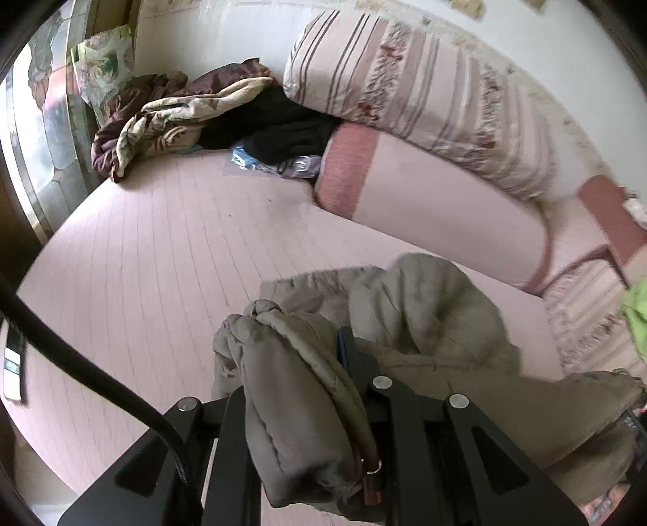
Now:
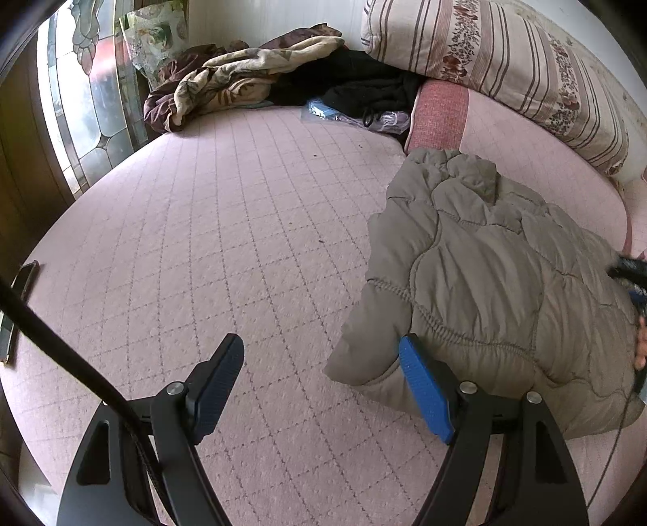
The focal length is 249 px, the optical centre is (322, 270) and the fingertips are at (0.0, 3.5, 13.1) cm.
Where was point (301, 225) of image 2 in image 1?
[214, 289]
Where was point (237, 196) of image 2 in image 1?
[169, 260]
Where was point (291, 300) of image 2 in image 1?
[208, 350]
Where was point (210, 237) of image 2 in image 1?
[154, 298]
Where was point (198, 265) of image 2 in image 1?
[149, 323]
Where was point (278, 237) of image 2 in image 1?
[198, 299]
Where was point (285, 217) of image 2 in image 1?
[203, 281]
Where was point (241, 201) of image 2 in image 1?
[172, 265]
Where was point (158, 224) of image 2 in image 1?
[116, 286]
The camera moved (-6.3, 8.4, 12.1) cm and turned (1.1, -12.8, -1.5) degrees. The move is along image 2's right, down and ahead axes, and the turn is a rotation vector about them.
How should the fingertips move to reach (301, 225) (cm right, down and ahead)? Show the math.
Same point in image 1: (214, 289)
Lens distortion: small
Corrected for the turn = (214, 289) rotated by (-1.1, 12.8, 1.5) degrees = (275, 290)
Shift in y = 290 − 225 = 65 px
Pixels from centre = 290 − 270 = 20 px
Depth = (focal length × move down − pixels from centre × move ahead) / shift = (249 × 8.4 − 20 × 12.1) / 65 = (2091.6 − 242) / 65 = 1849.6 / 65 = 28.5 cm
Right of the camera = (x − centre x) × depth / focal length = (301 − 322) × 28.5 / 249 = -2.4 cm
Down from the camera = (y − centre y) × depth / focal length = (225 − 270) × 28.5 / 249 = -5.2 cm
Offset = (right, down, depth) − fingertips = (-2.4, -5.2, 28.5) − (0.0, 3.5, 13.1) = (-2.4, -8.7, 15.4) cm
Between the fingers? no
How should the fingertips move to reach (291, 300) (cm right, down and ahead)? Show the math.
Same point in image 1: (208, 350)
Lens distortion: too large to triangulate
Depth by eye ≈ 21.6 cm
Right of the camera = (x − centre x) × depth / focal length = (291 − 322) × 21.6 / 249 = -2.7 cm
Down from the camera = (y − centre y) × depth / focal length = (300 − 270) × 21.6 / 249 = 2.6 cm
Offset = (right, down, depth) − fingertips = (-2.7, 2.6, 21.6) − (0.0, 3.5, 13.1) = (-2.7, -0.9, 8.5) cm
Between the fingers? no
